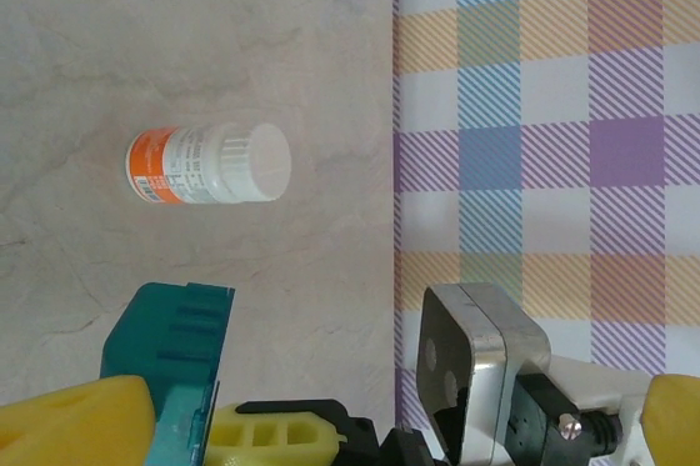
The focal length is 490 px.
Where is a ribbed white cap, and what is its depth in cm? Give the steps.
Location: (254, 156)
Opposite edges: (255, 126), (255, 201)
Apparent span = 201 - 126 = 75 px
Real span: about 3.8 cm
Depth = focal length * real span / apparent span = 490 * 3.8 / 75 = 24.8 cm
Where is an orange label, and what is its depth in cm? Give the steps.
Location: (145, 160)
Opposite edges: (151, 130), (155, 201)
Apparent span = sqrt((155 - 151)^2 + (201 - 130)^2) = 71 px
Real span: about 3.9 cm
Depth = focal length * real span / apparent span = 490 * 3.9 / 71 = 26.9 cm
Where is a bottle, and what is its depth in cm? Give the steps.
Location: (215, 163)
Opposite edges: (125, 163), (290, 163)
Apparent span = 290 - 125 = 165 px
Real span: about 9.0 cm
Depth = focal length * real span / apparent span = 490 * 9.0 / 165 = 26.7 cm
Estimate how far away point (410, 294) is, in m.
0.728
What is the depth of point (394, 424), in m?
0.663
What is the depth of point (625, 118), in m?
0.629
